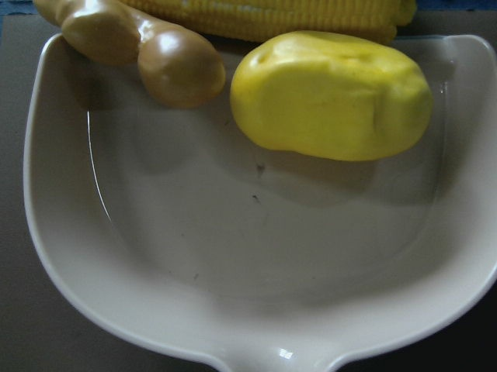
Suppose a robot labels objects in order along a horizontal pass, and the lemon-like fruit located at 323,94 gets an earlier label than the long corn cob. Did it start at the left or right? right
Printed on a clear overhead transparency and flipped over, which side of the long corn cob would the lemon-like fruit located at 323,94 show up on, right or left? left
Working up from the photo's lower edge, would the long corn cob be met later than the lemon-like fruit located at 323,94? yes
